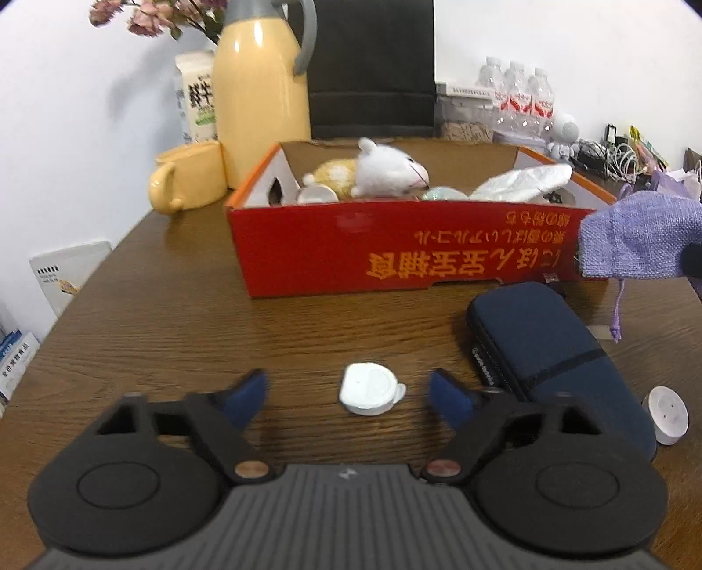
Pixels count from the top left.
The yellow jug at pixel (x=259, y=92) or the small white case at pixel (x=370, y=388), farther from camera?
The yellow jug
Guess how far the yellow mug at pixel (x=189, y=182) is from the lens. [mm] Roughly is fine.
378 mm
Estimate how far the yellow jug at pixel (x=259, y=92) lies from the yellow mug at pixel (x=189, y=182) in the physical scene. [mm] Roughly is fine.
149 mm
Give the depth of the white plush toy at pixel (x=386, y=169) relative to the camera. [mm] Roughly is fine.
252 mm
So is the navy zip case at pixel (x=549, y=355) further from the camera than 200 mm, would you say? (Y/N)
N
